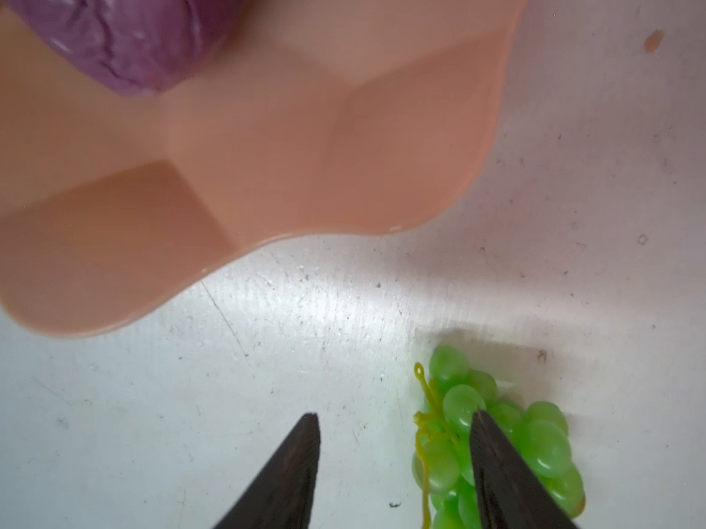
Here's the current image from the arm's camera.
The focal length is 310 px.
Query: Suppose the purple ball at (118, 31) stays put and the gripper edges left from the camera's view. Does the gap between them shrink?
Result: yes
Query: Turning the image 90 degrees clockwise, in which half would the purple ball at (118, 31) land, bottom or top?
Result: top
